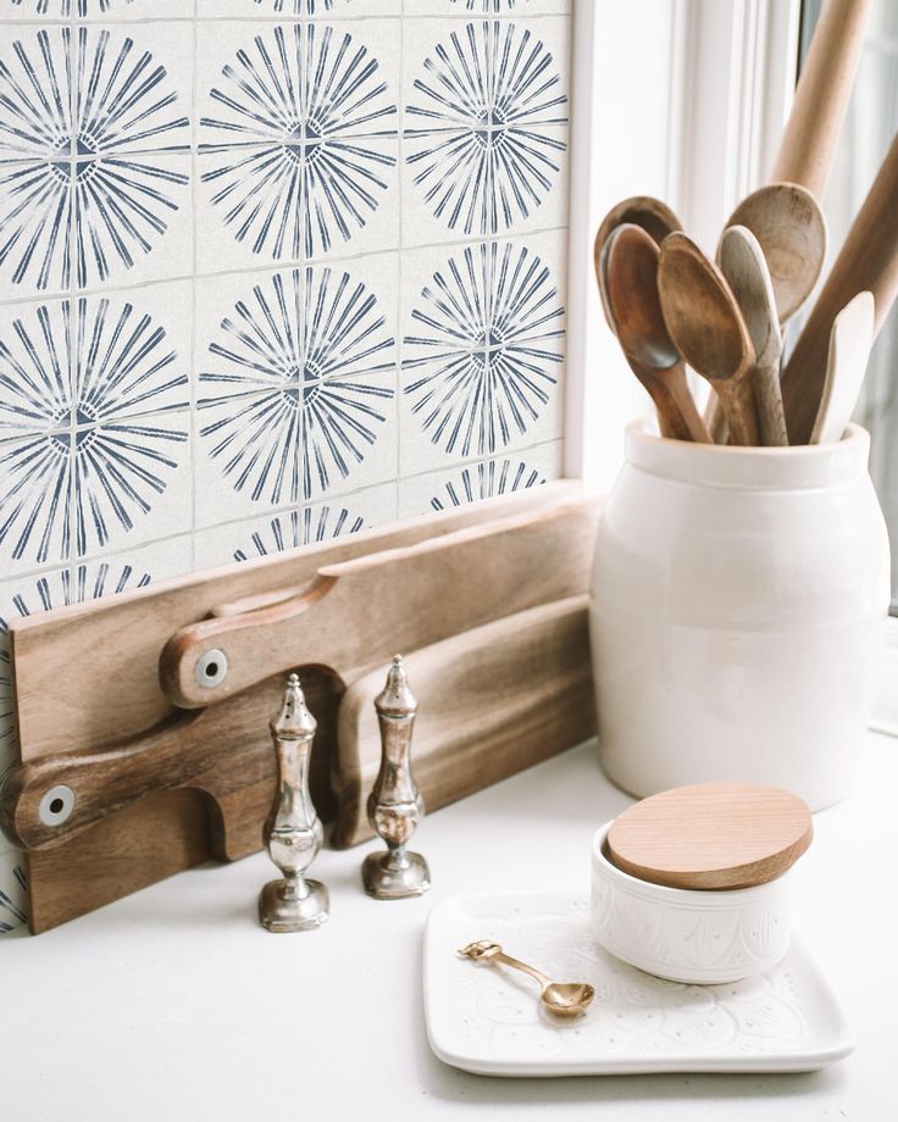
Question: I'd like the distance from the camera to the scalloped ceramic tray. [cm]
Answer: ~103.3 cm.

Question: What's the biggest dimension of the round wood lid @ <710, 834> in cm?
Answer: ~9.7 cm.

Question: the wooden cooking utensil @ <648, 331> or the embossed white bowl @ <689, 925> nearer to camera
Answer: The embossed white bowl.

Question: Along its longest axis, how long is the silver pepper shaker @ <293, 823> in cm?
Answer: ~12.5 cm.

